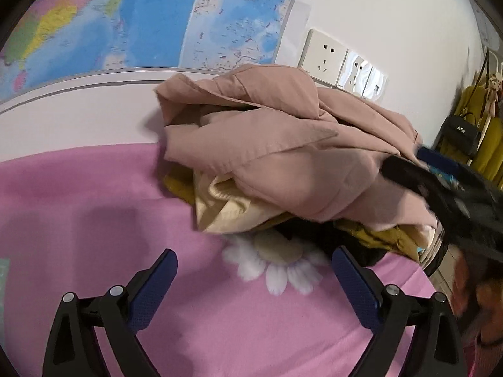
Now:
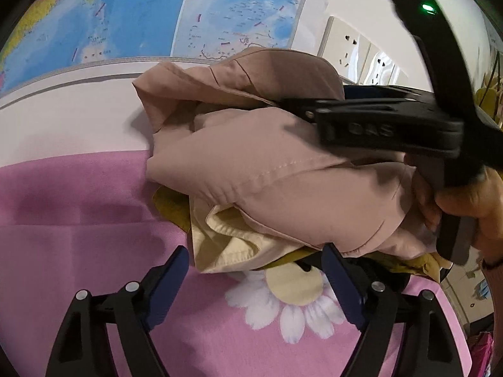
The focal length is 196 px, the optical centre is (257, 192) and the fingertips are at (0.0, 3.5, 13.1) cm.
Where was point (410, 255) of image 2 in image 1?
[369, 221]
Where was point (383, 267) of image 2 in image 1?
[358, 241]
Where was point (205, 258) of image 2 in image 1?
[206, 219]
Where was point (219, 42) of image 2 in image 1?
[217, 56]
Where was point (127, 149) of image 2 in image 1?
[141, 142]
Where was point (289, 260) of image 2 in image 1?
[272, 224]
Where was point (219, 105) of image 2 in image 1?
[221, 107]
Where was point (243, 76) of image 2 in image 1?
[240, 87]
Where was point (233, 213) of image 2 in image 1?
[229, 184]
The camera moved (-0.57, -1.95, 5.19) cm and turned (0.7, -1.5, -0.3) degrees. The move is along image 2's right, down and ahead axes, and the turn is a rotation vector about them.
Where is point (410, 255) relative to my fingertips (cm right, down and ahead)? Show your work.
Same point in image 1: (369, 221)
Lens distortion: too large to triangulate
Estimated depth ≈ 11.9 cm
Right of the camera ≈ 12.7 cm
Down from the camera ≈ 5.2 cm
Offset = (right, down, depth) − fingertips = (12.7, 5.2, 11.9) − (0.0, 3.5, 13.1) = (12.7, 1.7, -1.2) cm
Between the fingers? no
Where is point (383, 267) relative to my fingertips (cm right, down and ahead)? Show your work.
Same point in image 1: (358, 241)
Lens distortion: too large to triangulate
Estimated depth ≈ 17.0 cm
Right of the camera ≈ 13.8 cm
Down from the camera ≈ 8.3 cm
Offset = (right, down, depth) − fingertips = (13.8, 8.3, 17.0) − (0.0, 3.5, 13.1) = (13.8, 4.8, 3.9) cm
Between the fingers? no
